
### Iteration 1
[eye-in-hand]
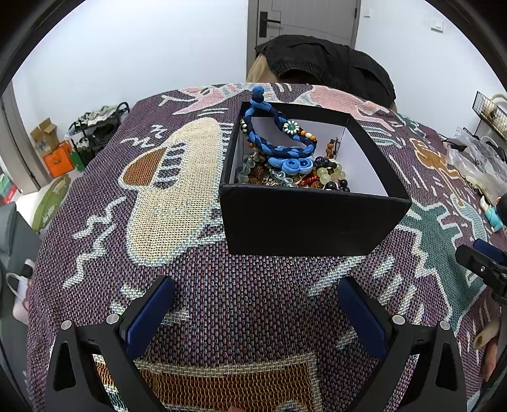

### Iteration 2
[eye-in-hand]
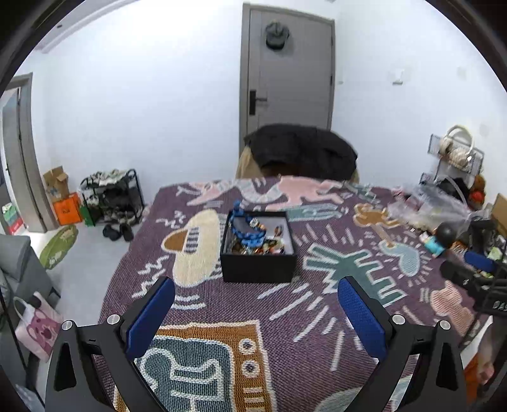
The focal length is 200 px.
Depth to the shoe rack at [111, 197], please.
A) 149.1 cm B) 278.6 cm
A) 149.1 cm
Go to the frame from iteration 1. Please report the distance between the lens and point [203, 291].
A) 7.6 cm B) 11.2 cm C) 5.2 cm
B) 11.2 cm
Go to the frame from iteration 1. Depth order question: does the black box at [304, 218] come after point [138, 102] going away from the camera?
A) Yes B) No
B) No
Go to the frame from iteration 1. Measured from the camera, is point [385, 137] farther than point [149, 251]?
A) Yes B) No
A) Yes
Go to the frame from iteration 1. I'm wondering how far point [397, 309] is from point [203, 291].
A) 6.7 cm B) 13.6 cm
B) 13.6 cm
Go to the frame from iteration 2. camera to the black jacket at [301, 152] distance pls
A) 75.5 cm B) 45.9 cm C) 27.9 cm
A) 75.5 cm
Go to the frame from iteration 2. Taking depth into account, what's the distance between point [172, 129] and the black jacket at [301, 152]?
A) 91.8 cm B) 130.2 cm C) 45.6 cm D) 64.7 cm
B) 130.2 cm
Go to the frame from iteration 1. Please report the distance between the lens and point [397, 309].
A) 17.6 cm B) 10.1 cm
B) 10.1 cm
